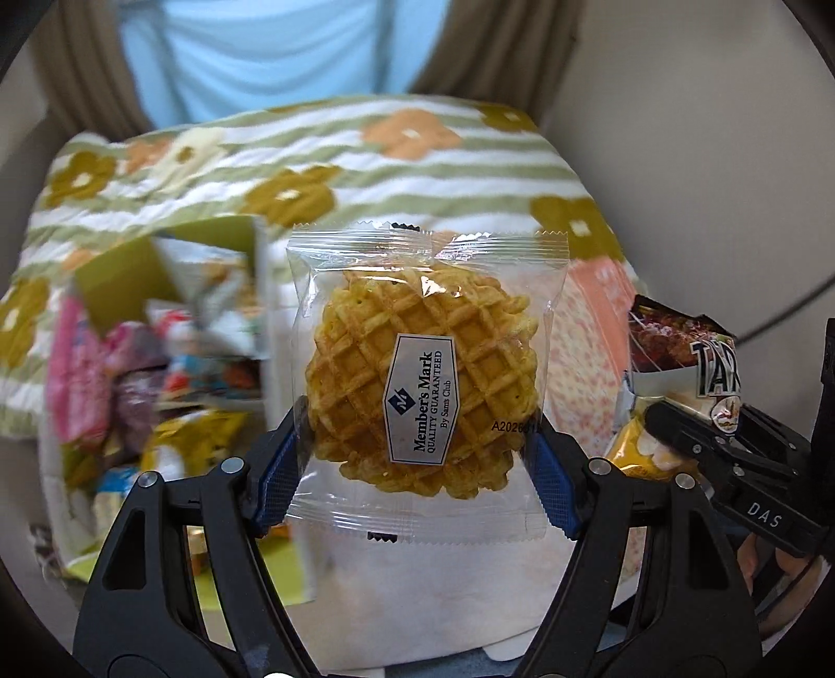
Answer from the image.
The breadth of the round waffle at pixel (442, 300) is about 8.0 centimeters.
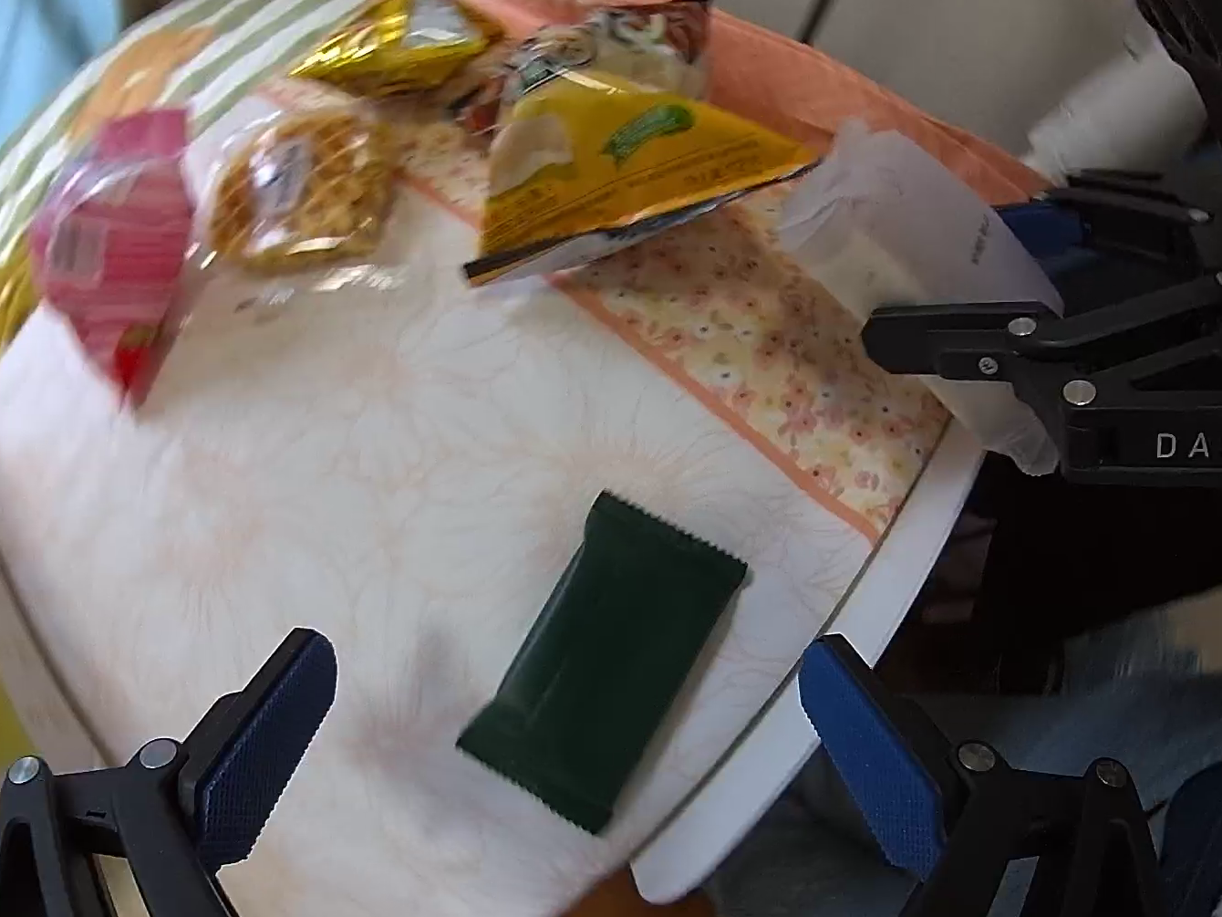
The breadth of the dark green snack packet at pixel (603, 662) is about 5.1 centimeters.
